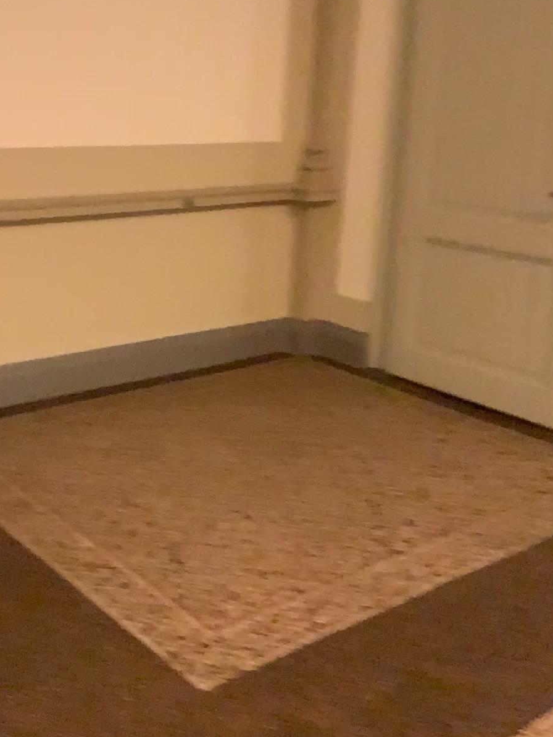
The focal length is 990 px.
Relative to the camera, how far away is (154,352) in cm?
480

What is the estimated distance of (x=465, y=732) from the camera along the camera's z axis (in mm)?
2310

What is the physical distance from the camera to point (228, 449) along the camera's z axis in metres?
3.91

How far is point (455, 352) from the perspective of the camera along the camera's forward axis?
4557mm

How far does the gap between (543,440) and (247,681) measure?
7.08 feet

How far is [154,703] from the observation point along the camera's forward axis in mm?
2319

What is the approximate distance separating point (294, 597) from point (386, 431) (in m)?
1.48

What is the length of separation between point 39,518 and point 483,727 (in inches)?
62.1

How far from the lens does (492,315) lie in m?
4.38

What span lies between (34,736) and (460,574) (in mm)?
1399

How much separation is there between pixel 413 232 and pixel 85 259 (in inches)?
60.3

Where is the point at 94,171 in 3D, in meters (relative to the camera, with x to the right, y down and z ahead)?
(-0.82, -0.89, 4.38)

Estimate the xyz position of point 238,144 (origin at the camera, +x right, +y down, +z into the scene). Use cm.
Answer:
(-19, -113, 492)

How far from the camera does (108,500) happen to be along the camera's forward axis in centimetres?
339

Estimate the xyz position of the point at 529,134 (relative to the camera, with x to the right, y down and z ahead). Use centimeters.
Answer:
(104, -96, 409)

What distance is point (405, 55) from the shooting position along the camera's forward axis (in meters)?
4.49

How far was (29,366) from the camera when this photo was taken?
4408 mm
